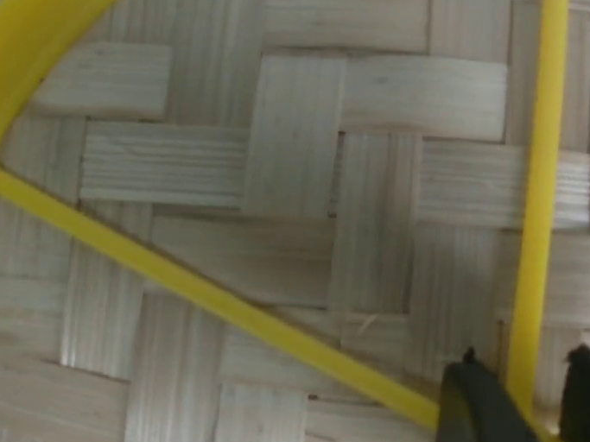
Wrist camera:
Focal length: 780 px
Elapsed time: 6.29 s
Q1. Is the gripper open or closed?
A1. At least partly open

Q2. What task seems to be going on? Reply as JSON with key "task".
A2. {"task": "gripping or reaching for a yellow object on a woven surface"}

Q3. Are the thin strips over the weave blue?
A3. No, the thin strips over the weave are yellow.

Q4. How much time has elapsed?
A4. 6.29 s

Q5. what's the real distance the point at (238, 23) to the spot @ (293, 167)
I need it in centimeters. Reply in plain English.
A5. Around 2.9 cm, point to point.

Q6. What's the camera's distance to the point at (238, 23)? I need it in centimeters. Reply in plain English.
A6. About 14.8 cm.

Q7. What's the z-distance of the spot @ (293, 167) from the camera? I need it in centimeters. Reply in plain English.
A7. The camera is 14.6 cm from the spot @ (293, 167).

